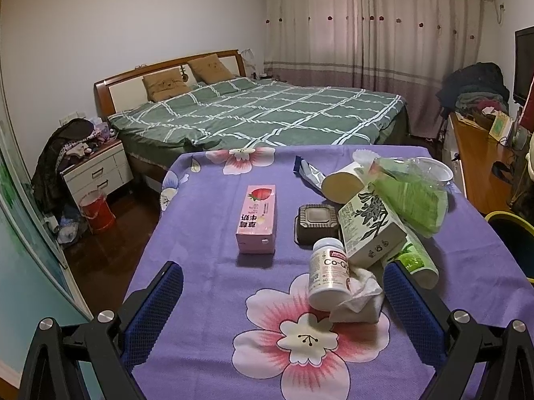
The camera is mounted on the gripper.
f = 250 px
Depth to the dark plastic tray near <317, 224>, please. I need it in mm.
351
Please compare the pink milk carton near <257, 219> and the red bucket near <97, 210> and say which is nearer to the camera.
pink milk carton
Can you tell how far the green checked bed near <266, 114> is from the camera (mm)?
1556
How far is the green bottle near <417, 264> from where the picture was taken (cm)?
22.5
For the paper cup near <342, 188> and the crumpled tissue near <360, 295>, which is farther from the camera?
paper cup
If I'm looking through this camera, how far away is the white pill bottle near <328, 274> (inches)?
9.9
